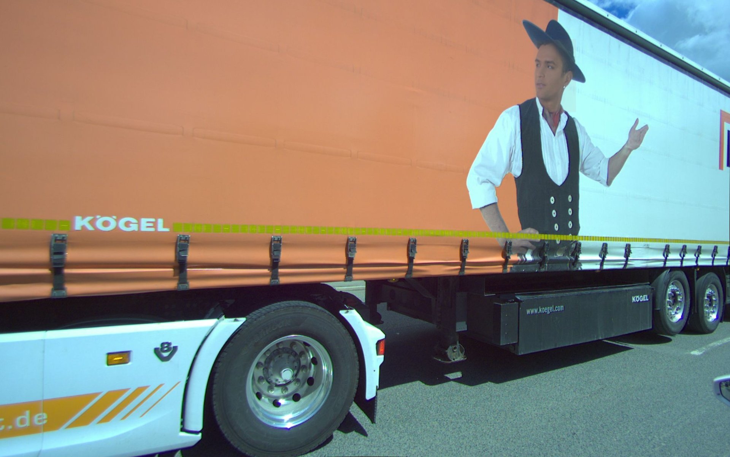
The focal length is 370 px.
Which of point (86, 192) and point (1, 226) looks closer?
point (1, 226)

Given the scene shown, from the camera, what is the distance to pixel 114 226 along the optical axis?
7.62 ft

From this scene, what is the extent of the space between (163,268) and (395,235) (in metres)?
1.59

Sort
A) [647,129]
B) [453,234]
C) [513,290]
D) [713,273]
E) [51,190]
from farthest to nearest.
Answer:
1. [713,273]
2. [647,129]
3. [513,290]
4. [453,234]
5. [51,190]

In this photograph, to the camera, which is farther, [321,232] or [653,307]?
[653,307]

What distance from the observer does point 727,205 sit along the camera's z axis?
6.35 m

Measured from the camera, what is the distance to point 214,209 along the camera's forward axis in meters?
2.22

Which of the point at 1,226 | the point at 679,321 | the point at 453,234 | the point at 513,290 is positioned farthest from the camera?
the point at 679,321

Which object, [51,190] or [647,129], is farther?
[647,129]

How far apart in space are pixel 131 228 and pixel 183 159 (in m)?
0.52

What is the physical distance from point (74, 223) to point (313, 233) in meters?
1.40

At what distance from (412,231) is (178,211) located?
65.8 inches

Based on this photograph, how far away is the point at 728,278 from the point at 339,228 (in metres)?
7.93

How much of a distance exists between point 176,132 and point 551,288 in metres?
4.45

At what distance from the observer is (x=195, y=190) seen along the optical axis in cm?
217

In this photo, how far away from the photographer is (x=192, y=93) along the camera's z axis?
85.6 inches

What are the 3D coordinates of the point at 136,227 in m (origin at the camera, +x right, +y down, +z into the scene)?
(-1.47, -0.02, 2.38)

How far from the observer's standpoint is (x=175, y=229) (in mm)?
2125

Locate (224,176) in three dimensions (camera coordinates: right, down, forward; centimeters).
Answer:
(-85, -32, 223)

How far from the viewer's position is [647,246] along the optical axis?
492 centimetres

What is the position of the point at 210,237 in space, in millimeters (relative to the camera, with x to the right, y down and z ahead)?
(-930, 36, 2216)

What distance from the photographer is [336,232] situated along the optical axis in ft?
8.38

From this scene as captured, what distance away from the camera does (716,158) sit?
6.14 m
